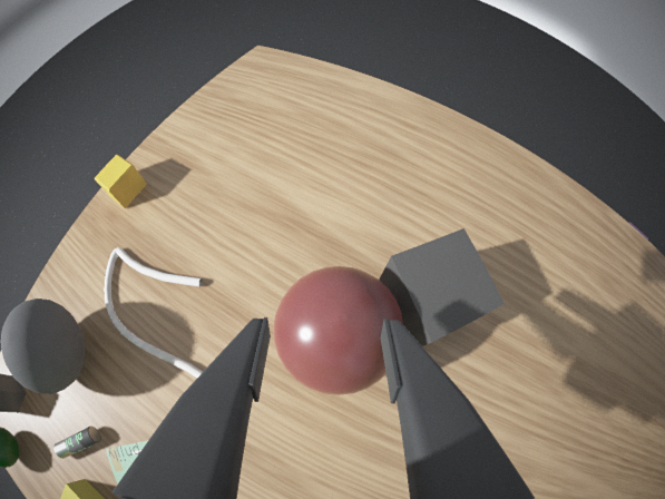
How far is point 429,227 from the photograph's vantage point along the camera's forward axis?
0.795ft

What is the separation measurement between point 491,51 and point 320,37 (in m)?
1.446

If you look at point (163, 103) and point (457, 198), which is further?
point (163, 103)

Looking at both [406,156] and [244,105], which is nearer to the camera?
[406,156]

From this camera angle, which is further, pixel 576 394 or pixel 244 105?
pixel 244 105

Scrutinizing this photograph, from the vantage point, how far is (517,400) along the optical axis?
0.609ft

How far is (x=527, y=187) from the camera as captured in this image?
26.7cm

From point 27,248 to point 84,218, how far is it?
1.745 meters

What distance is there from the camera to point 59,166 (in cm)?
138.9

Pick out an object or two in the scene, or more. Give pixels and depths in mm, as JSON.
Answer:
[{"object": "cube", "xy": [440, 286], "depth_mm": 166}, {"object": "ball", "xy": [334, 330], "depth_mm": 136}, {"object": "battery", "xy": [77, 442], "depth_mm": 143}]

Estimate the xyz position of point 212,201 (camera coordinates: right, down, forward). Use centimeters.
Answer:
(-10.2, -4.1, 24.6)

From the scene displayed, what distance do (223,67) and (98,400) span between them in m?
2.122

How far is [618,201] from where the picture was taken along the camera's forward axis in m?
1.426

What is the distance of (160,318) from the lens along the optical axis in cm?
20.4

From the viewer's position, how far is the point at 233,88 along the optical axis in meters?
0.311

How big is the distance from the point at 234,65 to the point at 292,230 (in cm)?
25.8

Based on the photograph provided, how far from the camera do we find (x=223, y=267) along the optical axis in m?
0.222

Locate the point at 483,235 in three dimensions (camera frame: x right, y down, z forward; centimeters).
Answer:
(12.9, -1.2, 24.2)
